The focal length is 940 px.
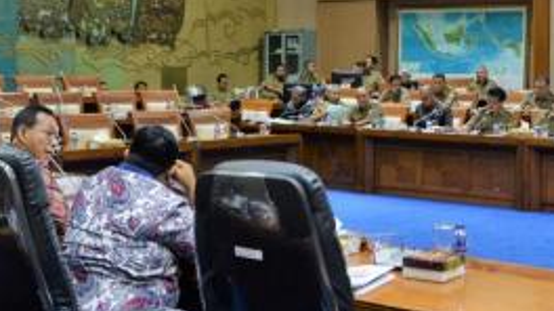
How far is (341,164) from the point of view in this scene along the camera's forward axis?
9.28 metres

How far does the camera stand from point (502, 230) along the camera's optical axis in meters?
6.95

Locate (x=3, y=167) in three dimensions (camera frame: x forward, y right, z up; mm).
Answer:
(2180, -608, -25)

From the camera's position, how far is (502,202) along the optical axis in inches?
315

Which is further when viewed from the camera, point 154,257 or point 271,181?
point 154,257

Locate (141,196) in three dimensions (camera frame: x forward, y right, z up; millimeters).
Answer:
(2621, -365, -111)

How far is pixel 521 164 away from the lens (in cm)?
781

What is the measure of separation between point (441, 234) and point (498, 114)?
5.57m

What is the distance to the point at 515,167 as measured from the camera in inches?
311

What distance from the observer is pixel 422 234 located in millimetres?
6765

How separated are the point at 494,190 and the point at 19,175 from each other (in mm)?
6384

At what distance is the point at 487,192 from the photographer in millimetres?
8106

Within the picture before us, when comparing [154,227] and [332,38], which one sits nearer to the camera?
[154,227]

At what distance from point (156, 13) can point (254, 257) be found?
12193 millimetres

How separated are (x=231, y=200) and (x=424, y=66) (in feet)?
41.3

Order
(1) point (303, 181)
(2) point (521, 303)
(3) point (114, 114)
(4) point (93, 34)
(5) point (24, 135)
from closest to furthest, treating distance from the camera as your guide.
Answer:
(1) point (303, 181) → (2) point (521, 303) → (5) point (24, 135) → (3) point (114, 114) → (4) point (93, 34)

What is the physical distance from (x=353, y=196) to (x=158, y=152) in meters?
6.32

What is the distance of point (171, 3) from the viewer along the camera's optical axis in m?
14.1

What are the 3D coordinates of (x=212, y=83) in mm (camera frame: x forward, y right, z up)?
(14757, -976, 1131)

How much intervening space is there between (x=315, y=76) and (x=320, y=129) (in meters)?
4.28

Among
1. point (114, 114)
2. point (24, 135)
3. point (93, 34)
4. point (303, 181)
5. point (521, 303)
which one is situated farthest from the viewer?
point (93, 34)

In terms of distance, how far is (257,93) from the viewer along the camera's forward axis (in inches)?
524

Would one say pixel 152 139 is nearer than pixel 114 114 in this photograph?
Yes
